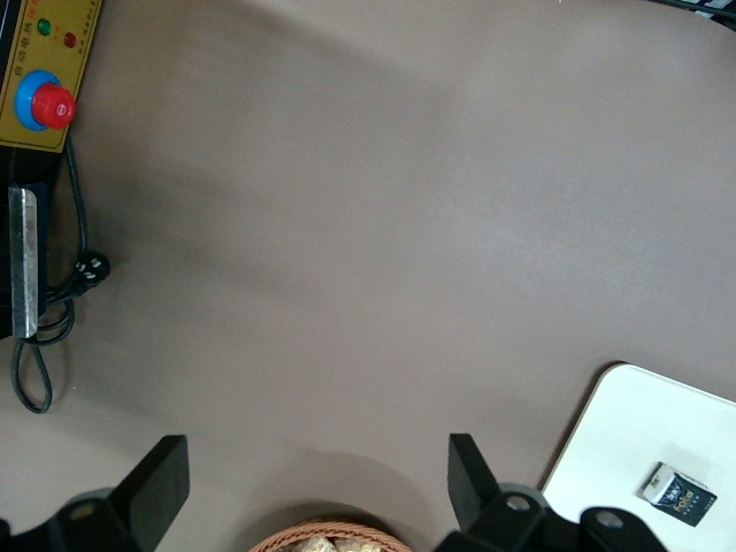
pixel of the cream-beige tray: (x=627, y=437)
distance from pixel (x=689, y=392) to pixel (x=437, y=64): 483 millimetres
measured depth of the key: no key in this image
